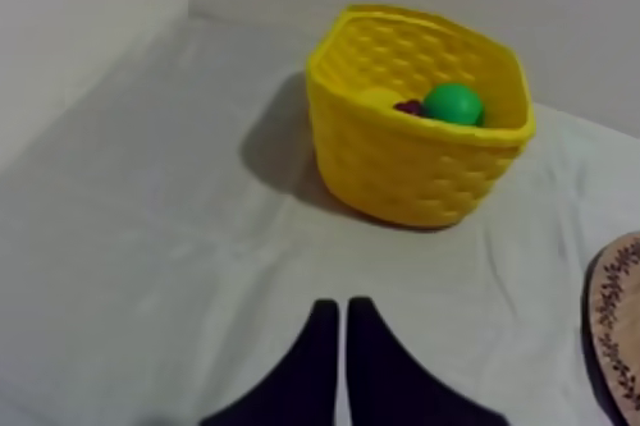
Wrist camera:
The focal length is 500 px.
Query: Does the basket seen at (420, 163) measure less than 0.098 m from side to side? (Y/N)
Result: N.
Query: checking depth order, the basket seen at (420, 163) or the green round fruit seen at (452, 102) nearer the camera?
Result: The basket.
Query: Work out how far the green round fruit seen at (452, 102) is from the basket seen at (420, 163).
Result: 13.2 cm.
